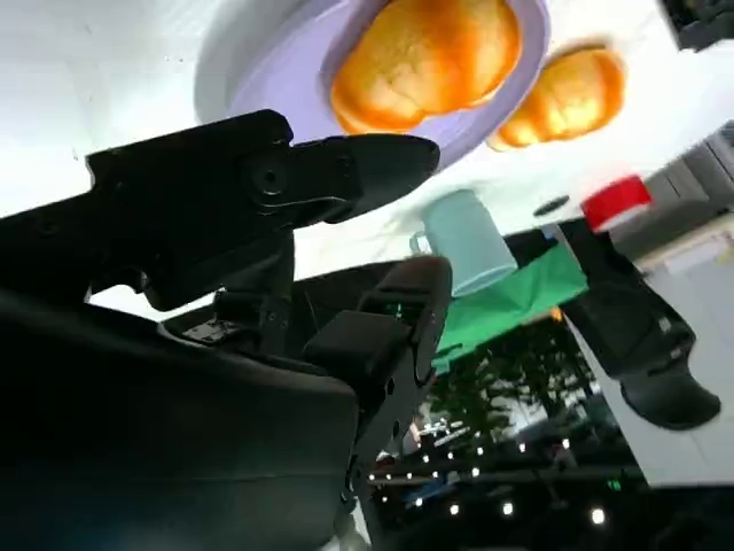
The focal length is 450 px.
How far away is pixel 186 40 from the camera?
0.651 ft

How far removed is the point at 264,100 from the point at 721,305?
217.2 cm

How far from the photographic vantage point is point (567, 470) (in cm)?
465.9

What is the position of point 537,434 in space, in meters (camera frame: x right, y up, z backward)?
(1.794, -1.637, -4.721)

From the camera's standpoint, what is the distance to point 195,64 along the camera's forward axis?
0.697 feet

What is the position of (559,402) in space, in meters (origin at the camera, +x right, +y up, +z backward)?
(1.853, -1.188, -4.324)

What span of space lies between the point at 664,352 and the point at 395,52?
4.352 ft

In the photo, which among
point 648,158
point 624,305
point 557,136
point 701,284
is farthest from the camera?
point 701,284

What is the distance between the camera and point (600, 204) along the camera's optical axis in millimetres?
686

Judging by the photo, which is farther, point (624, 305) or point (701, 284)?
point (701, 284)

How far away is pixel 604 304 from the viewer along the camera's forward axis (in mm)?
1311

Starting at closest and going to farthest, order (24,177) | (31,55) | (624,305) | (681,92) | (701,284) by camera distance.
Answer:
(31,55) → (24,177) → (681,92) → (624,305) → (701,284)

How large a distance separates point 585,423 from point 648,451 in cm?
247.4

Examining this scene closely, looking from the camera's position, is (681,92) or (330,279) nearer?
(681,92)

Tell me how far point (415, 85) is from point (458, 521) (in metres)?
5.54

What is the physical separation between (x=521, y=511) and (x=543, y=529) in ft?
0.88

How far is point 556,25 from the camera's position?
28.3 cm

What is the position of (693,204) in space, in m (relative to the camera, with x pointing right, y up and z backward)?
(1.266, 0.290, -1.728)

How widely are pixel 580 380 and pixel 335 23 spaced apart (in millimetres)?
4678

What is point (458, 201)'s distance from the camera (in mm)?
480

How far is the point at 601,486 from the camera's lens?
14.741ft

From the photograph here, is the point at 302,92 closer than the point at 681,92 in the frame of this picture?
Yes

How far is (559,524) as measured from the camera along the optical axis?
469.3cm
